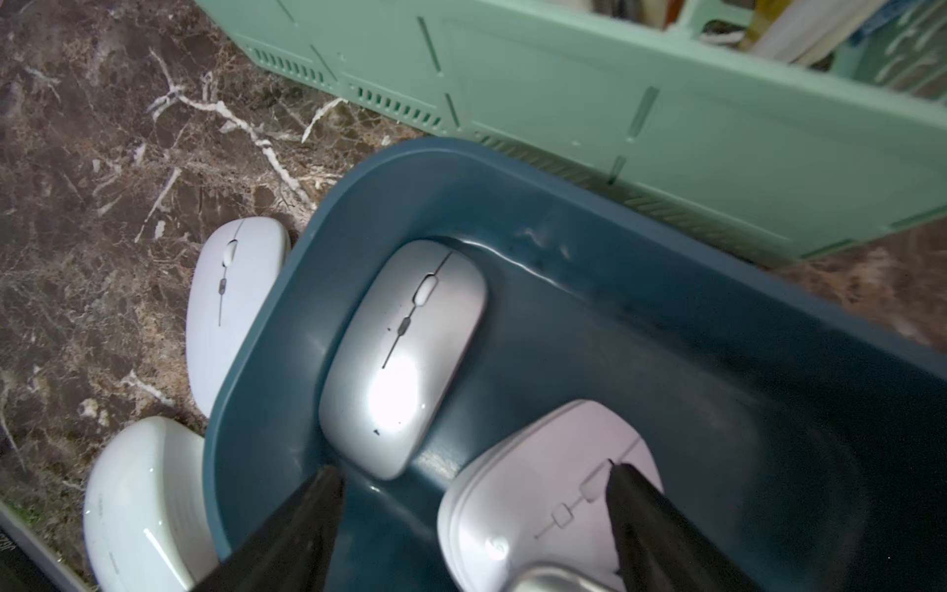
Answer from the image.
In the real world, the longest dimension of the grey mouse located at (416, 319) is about 11 cm.
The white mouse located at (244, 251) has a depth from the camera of 18 cm.
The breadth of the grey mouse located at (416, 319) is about 6 cm.
